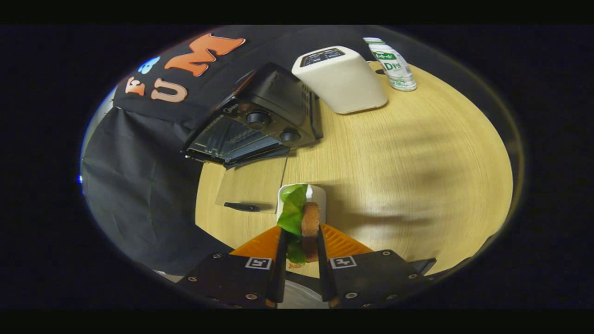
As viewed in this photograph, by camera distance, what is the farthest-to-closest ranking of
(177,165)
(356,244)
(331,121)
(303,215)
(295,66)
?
(177,165) > (331,121) > (295,66) > (303,215) > (356,244)

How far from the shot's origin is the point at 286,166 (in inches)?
13.31

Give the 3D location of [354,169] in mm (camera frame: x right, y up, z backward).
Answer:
(89, 8, -245)

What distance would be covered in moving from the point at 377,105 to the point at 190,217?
1.072 meters

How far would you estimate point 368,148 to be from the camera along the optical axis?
0.795 feet

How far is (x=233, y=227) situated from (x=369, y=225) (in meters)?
0.366

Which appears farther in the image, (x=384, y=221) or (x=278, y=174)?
(x=278, y=174)

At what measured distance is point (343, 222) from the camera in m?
0.224

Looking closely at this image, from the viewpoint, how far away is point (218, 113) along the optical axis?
19.3 centimetres

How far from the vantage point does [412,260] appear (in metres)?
0.137

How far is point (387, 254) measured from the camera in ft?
0.221

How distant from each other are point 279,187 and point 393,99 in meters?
0.332

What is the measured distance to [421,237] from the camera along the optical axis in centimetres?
14.4

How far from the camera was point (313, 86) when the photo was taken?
21.5cm

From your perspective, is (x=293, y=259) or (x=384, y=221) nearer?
(x=293, y=259)

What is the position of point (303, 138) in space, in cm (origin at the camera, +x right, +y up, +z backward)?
(0.3, 7.3, -26.8)

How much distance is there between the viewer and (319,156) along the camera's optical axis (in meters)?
0.295

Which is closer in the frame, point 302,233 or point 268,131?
point 302,233

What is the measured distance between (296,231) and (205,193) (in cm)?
64.1

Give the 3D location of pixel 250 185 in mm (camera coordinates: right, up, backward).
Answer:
(-137, -39, -394)

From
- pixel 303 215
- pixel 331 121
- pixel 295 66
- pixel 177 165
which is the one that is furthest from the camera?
pixel 177 165

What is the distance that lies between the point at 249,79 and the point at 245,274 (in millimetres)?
257

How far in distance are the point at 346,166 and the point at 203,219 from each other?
63.1cm
